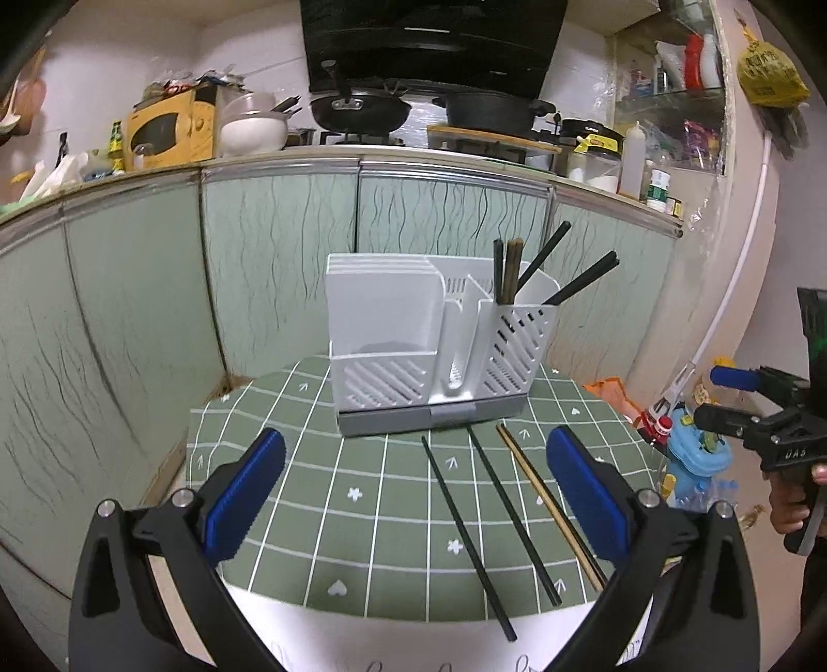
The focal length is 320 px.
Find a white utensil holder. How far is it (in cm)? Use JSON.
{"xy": [469, 360], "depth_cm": 33.5}
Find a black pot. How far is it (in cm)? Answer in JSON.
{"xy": [478, 110], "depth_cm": 73.7}
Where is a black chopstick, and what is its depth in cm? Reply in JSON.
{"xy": [492, 596], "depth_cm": 19.9}
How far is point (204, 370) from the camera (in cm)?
81.8
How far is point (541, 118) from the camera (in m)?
0.980
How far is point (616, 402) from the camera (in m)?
0.770
